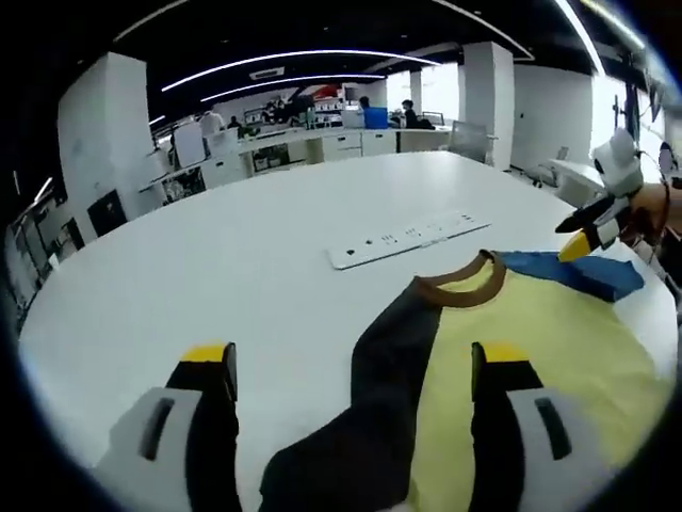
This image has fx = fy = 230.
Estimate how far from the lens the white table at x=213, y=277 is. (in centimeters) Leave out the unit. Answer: 28.3
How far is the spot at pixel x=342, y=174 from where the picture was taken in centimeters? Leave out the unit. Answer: 64.5
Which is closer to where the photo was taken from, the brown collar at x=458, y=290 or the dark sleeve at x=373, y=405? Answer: dark sleeve
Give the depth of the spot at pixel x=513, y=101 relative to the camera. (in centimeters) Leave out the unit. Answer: 274.8
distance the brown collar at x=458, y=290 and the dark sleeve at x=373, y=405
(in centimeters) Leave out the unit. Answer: 16.0
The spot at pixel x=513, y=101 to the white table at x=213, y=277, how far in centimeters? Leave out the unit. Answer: 505.9
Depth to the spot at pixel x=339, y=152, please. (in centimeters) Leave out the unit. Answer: 199.7
